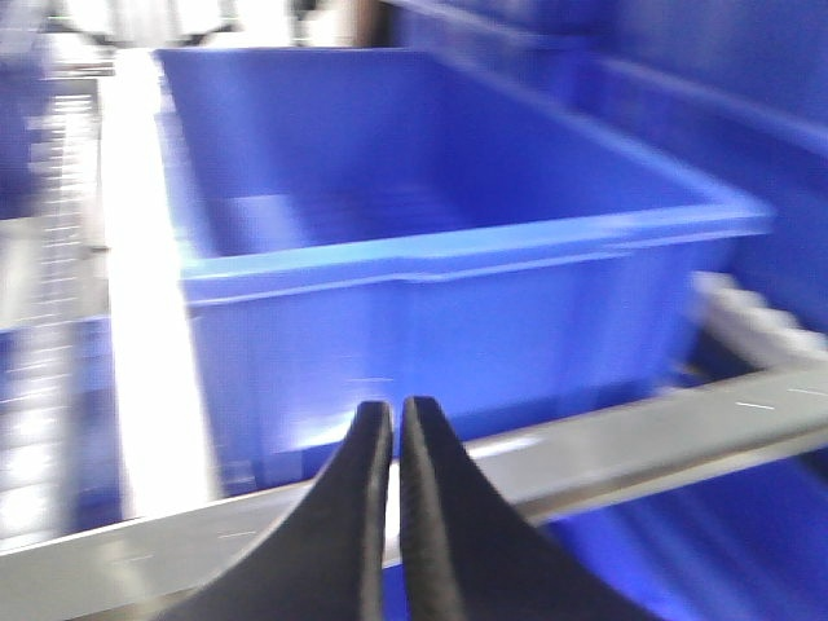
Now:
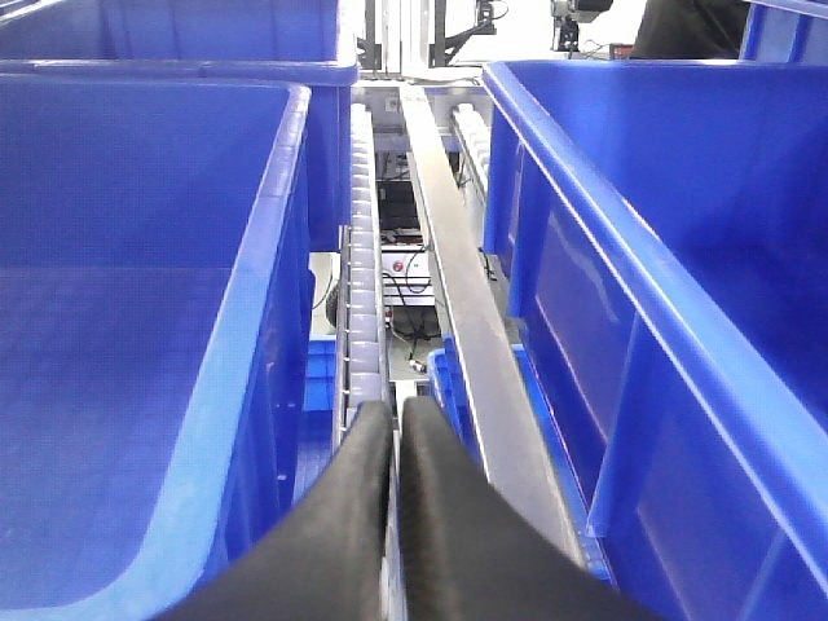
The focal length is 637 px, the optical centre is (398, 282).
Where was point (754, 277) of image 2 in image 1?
[370, 207]
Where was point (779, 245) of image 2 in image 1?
[395, 185]
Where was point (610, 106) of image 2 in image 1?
[242, 84]
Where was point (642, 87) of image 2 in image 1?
[263, 69]
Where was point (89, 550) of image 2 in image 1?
out of view
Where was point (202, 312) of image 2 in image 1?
out of view
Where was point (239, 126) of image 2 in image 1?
out of view
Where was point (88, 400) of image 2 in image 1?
out of view
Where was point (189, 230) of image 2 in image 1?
out of view
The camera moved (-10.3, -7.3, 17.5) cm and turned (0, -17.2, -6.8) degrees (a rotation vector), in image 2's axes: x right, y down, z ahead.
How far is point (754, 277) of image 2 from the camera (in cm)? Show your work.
Match in image 1: (370, 207)
Lens distortion: small
With the camera's turn undone = (370, 207) rotated by (0, 17.2, 6.8) degrees = (574, 213)
Parallax in x = 574 - 754 = -180 px
Pixels from centre = 574 - 398 = 176 px
Depth = (focal length · move right - pixels from centre · move ahead) / parallax = (637 · (-10.3) - 176 · 17.5) / (-180) = (-6561.1 - 3080) / (-180) = -9641.1 / (-180) = 53.6 cm
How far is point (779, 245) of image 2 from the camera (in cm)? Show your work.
Match in image 1: (395, 185)
Lens distortion: small
With the camera's turn undone = (395, 185) rotated by (0, 17.2, 6.8) degrees = (604, 192)
Parallax in x = 604 - 779 = -175 px
Pixels from centre = 604 - 398 = 206 px
Depth = (focal length · move right - pixels from centre · move ahead) / parallax = (637 · (-10.3) - 206 · 17.5) / (-175) = (-6561.1 - 3605) / (-175) = -10166.1 / (-175) = 58.1 cm
